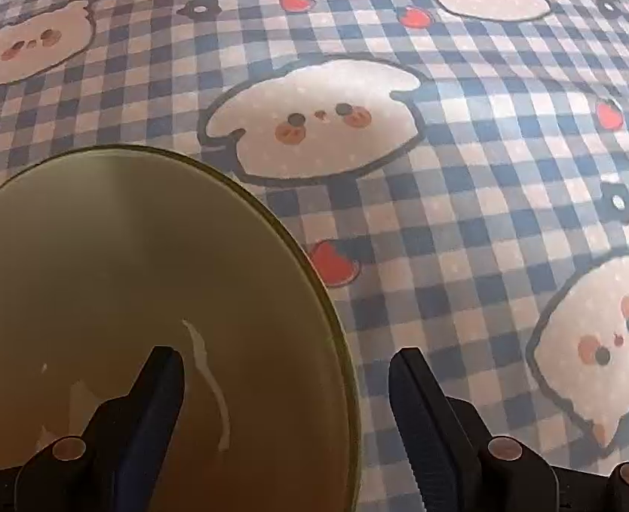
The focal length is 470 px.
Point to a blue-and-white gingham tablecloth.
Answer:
[477, 41]

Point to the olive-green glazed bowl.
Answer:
(108, 327)

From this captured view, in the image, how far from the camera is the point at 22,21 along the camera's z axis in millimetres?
276

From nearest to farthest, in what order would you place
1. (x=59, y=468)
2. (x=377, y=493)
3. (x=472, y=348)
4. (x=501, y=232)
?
(x=59, y=468), (x=377, y=493), (x=472, y=348), (x=501, y=232)

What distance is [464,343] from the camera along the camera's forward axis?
0.649ft

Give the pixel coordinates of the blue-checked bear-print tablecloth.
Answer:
[477, 206]

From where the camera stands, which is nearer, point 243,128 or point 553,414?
point 553,414

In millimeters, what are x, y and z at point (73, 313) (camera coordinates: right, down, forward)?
(-70, 17, 122)

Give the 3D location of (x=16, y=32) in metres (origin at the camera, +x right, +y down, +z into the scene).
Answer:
(-0.226, -0.170, 0.271)

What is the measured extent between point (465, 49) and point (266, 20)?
0.129 m

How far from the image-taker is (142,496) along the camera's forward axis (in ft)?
0.260

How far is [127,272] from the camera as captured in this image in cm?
11.8

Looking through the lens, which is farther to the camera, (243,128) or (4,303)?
(243,128)

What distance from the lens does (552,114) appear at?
0.248 meters

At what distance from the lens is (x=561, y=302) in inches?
8.11

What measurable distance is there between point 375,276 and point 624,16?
34.3 cm

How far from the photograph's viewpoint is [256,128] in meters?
0.236

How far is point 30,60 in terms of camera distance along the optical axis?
25.9 cm

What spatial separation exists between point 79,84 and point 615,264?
0.330m

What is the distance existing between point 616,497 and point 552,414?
13.8 centimetres
